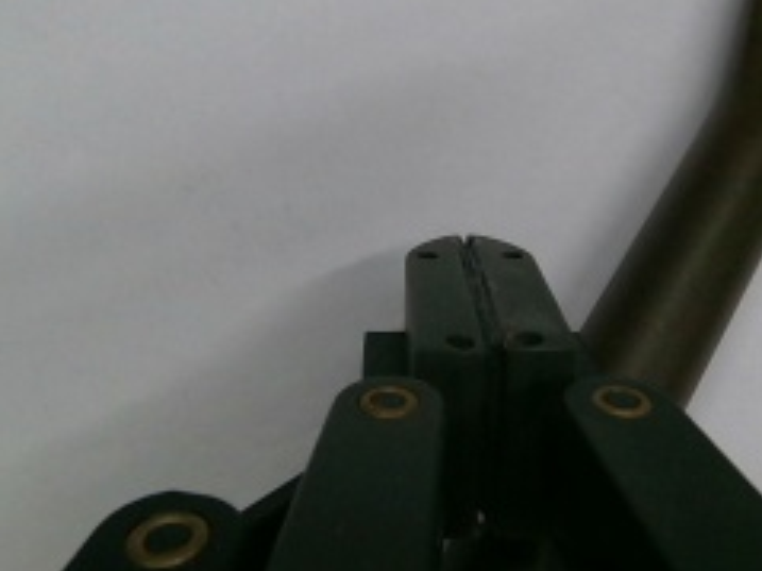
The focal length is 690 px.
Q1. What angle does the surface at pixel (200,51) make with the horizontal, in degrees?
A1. 0

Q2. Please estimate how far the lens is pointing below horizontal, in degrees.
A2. 73

